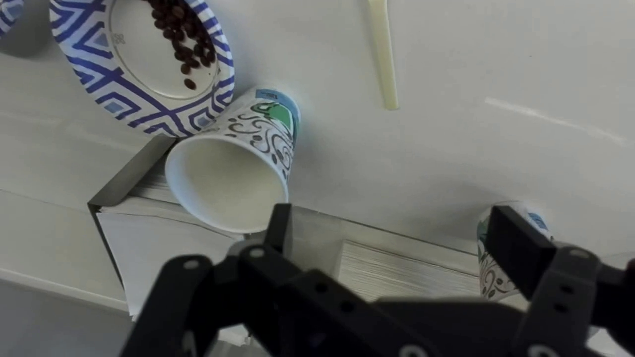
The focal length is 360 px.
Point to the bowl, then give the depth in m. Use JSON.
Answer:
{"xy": [131, 96], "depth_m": 0.339}

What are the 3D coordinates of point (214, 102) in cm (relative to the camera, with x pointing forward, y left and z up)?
(30.8, 9.0, 6.5)

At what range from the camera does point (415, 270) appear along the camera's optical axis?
41.2 cm

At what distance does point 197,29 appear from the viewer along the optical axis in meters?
0.299

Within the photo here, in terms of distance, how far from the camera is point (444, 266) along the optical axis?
1.388 ft

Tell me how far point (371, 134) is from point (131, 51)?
23.0 centimetres

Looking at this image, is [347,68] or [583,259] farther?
[347,68]

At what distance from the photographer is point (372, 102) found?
0.321 meters

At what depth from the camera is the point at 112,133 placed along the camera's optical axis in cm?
39.6

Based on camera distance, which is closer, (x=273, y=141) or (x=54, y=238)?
(x=273, y=141)

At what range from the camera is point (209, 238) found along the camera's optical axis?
0.295m

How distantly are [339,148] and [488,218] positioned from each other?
0.160 m

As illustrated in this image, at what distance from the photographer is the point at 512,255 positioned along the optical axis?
140 millimetres

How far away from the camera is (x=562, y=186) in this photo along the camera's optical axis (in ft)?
1.102

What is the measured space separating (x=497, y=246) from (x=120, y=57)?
1.128 feet

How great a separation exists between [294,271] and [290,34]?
0.244m

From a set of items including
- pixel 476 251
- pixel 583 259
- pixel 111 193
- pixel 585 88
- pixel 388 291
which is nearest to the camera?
pixel 583 259

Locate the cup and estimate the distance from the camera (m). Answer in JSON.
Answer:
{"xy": [228, 180], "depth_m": 0.307}

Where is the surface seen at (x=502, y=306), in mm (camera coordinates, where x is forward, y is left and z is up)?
(94, -47, -33)
